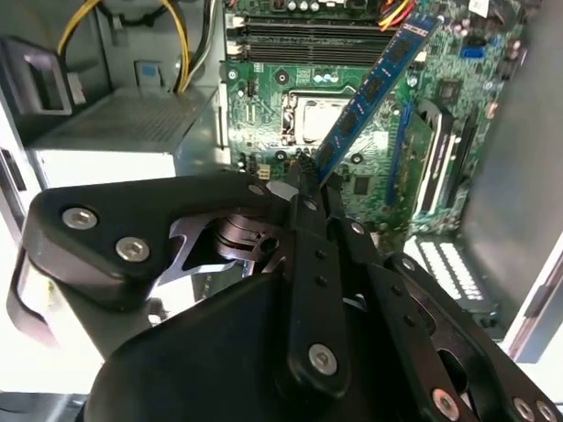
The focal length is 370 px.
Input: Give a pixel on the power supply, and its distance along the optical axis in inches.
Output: <94, 165>, 8.2 inches
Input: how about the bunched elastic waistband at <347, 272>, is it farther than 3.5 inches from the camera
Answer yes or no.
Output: bunched elastic waistband not found
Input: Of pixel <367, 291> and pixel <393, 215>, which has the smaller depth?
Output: pixel <367, 291>
